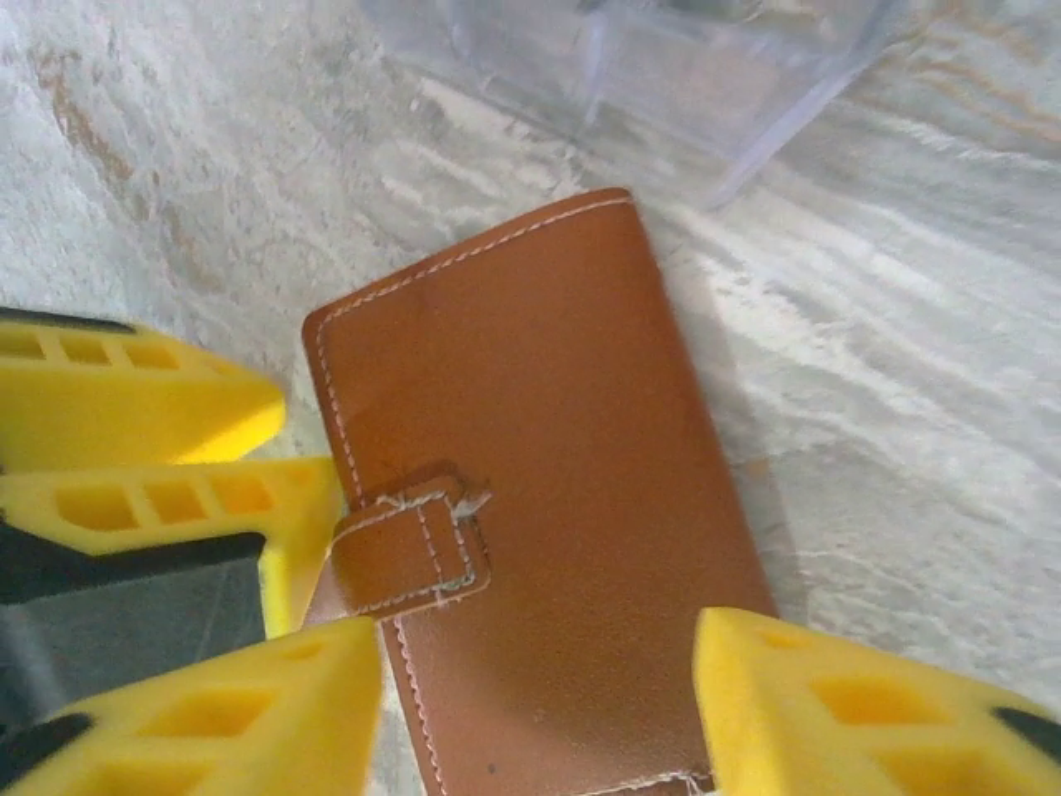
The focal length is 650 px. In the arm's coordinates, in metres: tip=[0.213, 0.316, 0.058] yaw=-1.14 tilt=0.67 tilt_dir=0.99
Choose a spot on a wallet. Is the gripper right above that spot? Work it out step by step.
Wallet: at (536, 543)
Spot straight below the gripper: (589, 611)
Offset right in the image ≈ -0.009 m
Offset up in the image ≈ 0.012 m
Image right, in the arm's axes = (cos(yaw), sin(yaw)) = (cos(-1.14), sin(-1.14)) = (0.418, -0.909)
Image up, in the arm's axes = (-sin(yaw), cos(yaw)) = (0.909, 0.418)
Move = offset right · image right + offset up · image up = -0.009 · (0.418, -0.909) + 0.012 · (0.909, 0.418) = (0.007, 0.013) m
New position = tip + move = (0.213, 0.316) + (0.007, 0.013) = (0.220, 0.329) m
Length of the move = √(0.007² + 0.013²) = 0.015 m
Lined up (within 0.02 m)? 0.015 < 0.02, so yes
